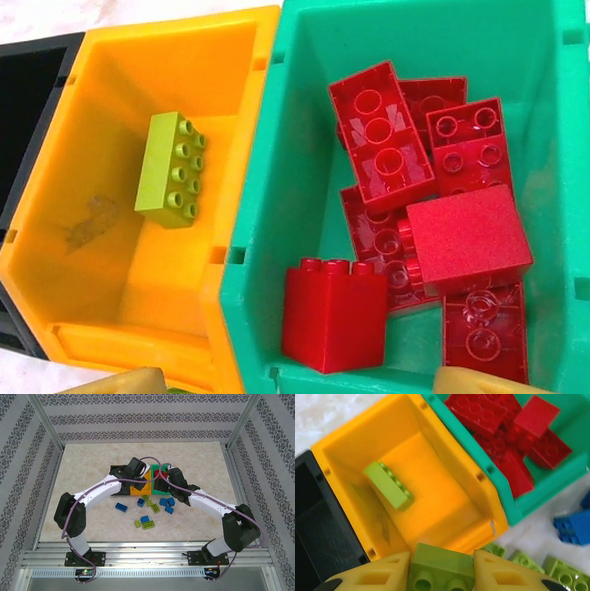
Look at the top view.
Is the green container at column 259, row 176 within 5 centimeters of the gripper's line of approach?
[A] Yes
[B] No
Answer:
A
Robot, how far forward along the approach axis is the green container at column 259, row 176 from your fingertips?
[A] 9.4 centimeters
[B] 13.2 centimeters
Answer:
A
